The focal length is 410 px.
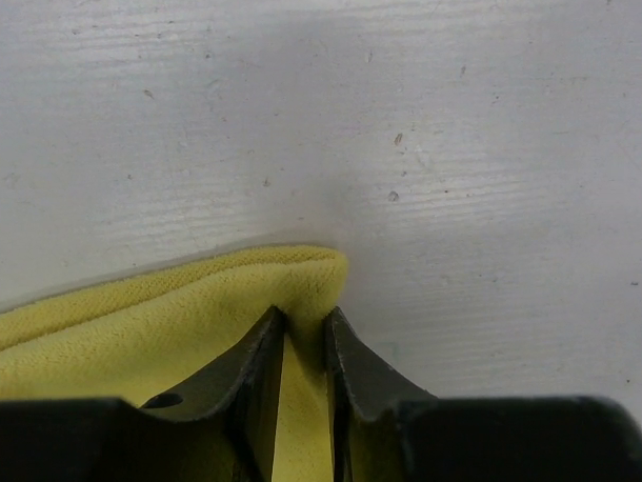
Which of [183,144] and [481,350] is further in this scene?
[481,350]

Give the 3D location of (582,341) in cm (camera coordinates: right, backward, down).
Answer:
(10.5, -16.1, 4.0)

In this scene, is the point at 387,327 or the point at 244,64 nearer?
the point at 244,64

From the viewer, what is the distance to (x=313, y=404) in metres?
0.159

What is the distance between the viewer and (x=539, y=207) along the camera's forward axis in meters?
0.139

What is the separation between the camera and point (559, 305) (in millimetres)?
154

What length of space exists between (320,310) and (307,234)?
27 millimetres

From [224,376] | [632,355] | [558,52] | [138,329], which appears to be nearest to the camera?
[224,376]

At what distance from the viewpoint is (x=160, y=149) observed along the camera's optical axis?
130 mm

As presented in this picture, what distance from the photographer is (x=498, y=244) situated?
144 mm

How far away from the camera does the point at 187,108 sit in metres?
0.126

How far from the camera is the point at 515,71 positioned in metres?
0.122

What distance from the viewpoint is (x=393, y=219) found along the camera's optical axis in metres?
0.140

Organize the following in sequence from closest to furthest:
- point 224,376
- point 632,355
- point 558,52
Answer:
point 224,376
point 558,52
point 632,355

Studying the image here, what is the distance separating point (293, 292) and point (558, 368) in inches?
4.58

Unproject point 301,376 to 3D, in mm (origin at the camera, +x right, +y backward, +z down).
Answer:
(-7, -154, 51)

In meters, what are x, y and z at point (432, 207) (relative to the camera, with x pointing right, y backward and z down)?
(0.038, -0.138, -0.011)

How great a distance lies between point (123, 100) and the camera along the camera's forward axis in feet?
0.408

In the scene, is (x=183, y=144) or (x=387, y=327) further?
(x=387, y=327)

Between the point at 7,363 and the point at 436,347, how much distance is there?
0.159 metres

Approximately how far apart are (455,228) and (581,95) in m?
0.056

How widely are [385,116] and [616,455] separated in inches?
4.37

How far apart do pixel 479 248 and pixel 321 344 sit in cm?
6.6
